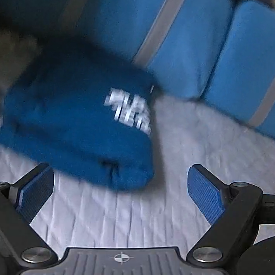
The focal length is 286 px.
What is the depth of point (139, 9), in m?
0.609
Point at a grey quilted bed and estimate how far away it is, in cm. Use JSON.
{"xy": [85, 214], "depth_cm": 37.1}
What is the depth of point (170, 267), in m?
0.056
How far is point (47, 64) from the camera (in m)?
0.526
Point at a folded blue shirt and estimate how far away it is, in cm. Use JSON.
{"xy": [78, 128], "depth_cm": 38.5}
